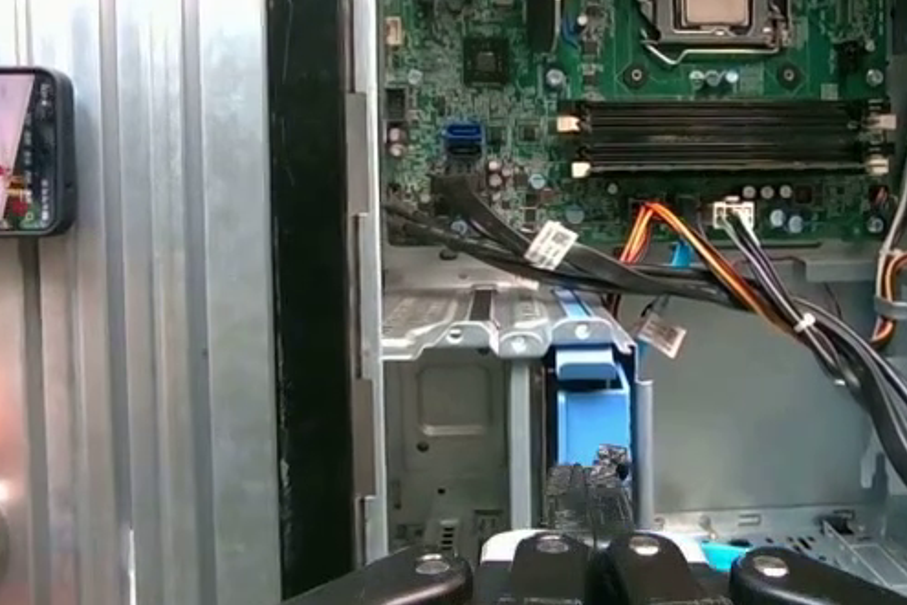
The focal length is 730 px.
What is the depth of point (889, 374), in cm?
28.8
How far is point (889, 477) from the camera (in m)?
0.32
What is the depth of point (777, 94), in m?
0.35
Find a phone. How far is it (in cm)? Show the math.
Location: (13, 110)
Edges: (14, 68), (14, 235)
Span in pixels = 235 − 68 = 167 px
Actual span ≈ 7.8 cm
Depth = focal length × actual span ÷ span in pixels = 730 × 7.8 ÷ 167 = 34.1 cm
